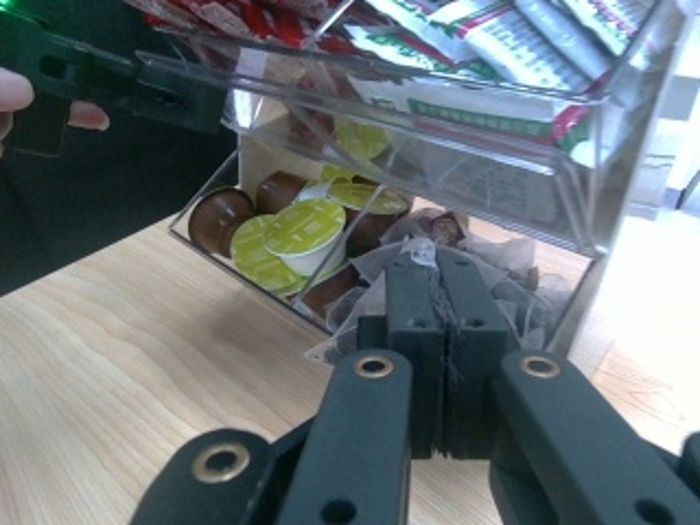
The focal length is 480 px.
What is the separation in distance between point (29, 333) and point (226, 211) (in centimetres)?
18.9

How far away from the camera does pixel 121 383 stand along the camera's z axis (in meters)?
0.332

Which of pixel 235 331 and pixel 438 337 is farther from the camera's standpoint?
pixel 235 331

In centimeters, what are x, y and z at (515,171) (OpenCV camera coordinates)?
(6.7, -3.7, 18.8)

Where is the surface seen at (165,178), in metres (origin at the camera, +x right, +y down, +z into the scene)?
(-0.434, -0.199, 1.158)

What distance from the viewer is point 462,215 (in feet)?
0.990

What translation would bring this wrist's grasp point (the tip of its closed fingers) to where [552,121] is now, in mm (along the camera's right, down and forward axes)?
(50, -54, 43)

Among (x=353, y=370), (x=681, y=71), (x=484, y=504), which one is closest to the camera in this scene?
(x=353, y=370)

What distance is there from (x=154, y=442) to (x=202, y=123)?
18.8 cm

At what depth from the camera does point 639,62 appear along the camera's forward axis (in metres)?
0.164

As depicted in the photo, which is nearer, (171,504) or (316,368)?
(171,504)

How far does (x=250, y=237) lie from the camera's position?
0.313 m

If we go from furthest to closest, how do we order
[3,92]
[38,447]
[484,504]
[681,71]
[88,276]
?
[88,276] → [38,447] → [484,504] → [3,92] → [681,71]

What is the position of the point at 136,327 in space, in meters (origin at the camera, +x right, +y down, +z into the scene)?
(-0.162, 0.049, 0.377)

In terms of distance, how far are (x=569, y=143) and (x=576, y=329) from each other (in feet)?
0.301

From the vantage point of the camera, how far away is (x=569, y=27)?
0.167 metres

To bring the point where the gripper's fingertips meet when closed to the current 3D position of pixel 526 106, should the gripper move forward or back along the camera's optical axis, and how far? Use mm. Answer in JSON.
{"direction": "forward", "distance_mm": 44}

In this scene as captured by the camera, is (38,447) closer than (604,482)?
No

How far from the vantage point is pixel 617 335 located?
0.321 meters

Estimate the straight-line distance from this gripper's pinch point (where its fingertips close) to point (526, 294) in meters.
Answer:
0.150

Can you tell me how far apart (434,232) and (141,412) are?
8.53 inches

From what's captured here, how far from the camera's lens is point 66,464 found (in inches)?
11.25

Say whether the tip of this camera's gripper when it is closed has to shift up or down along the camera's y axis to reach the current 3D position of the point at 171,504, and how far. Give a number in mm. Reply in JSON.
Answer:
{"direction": "down", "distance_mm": 19}

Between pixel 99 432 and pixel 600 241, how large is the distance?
30.2cm

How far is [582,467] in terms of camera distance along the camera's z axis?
0.050m

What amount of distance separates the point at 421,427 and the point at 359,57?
168mm

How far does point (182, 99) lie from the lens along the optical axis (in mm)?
243
